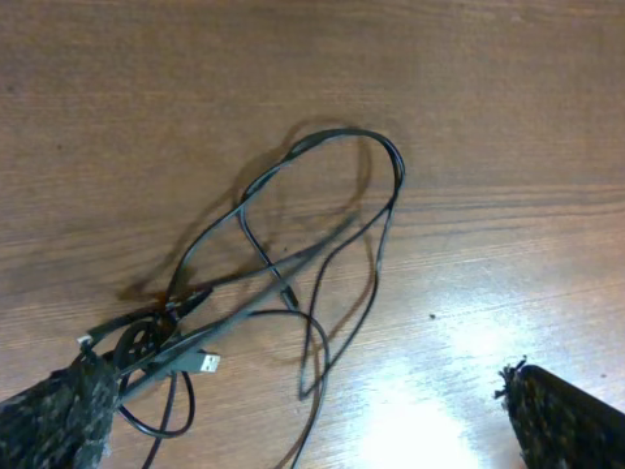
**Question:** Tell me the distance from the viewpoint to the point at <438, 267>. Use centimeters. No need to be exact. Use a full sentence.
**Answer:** The point at <438, 267> has a depth from the camera of 34 cm.

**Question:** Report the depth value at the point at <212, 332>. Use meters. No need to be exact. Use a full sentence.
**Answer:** The z-distance from the camera to the point at <212, 332> is 0.29 m.

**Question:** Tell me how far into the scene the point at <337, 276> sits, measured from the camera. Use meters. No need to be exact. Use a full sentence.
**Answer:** From the viewpoint of this photo, the point at <337, 276> is 0.31 m away.

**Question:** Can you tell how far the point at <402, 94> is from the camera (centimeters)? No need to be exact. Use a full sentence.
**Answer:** The camera sees the point at <402, 94> at a depth of 32 cm.

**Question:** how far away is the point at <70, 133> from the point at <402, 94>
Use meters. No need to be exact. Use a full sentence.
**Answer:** The point at <402, 94> and the point at <70, 133> sit about 0.23 m from each other.

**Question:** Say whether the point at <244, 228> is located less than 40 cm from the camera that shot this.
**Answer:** yes

